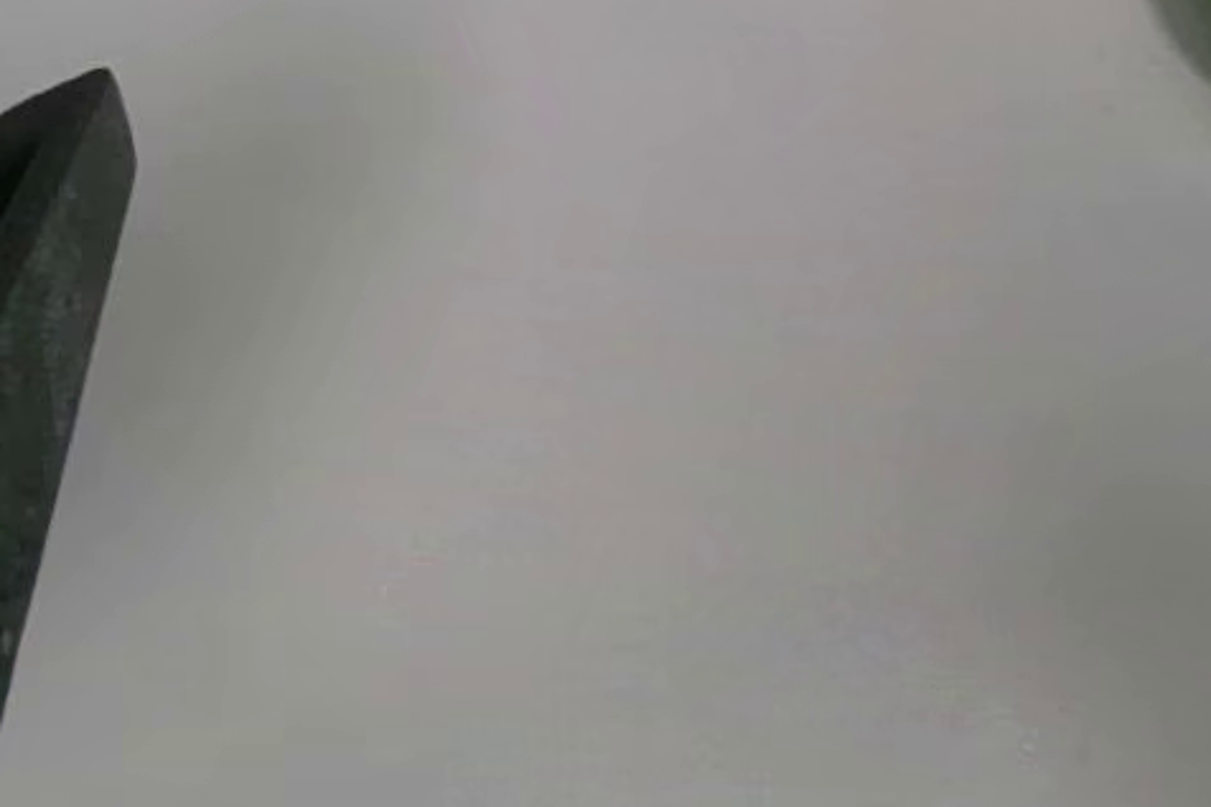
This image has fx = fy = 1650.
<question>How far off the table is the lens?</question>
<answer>The camera is at 10.3 inches.</answer>
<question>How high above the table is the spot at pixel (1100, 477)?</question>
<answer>Its height is 0.0 inches.</answer>
